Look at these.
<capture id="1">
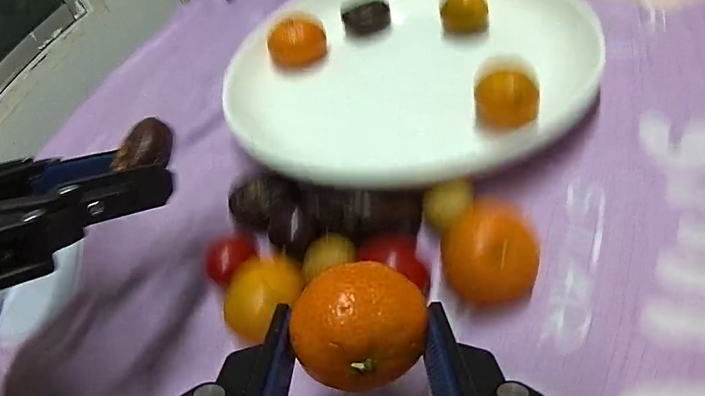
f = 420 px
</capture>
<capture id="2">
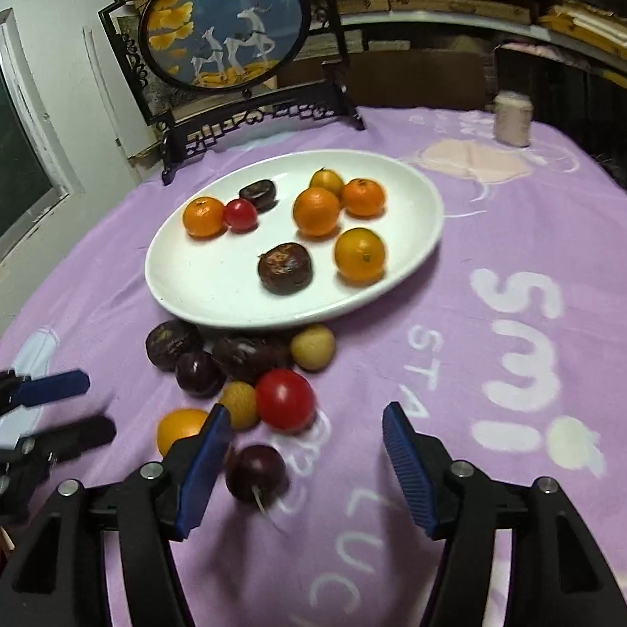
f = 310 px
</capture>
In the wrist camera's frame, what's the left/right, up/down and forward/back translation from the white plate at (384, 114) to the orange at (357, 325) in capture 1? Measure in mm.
left by 15; down by 86; back by 152
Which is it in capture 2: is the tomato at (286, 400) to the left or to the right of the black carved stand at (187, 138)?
right
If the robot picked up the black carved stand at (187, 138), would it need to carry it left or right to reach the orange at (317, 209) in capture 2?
right
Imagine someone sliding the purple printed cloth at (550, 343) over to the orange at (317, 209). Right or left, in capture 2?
left
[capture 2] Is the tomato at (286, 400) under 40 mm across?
yes
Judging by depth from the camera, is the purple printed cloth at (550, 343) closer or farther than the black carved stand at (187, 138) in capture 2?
closer
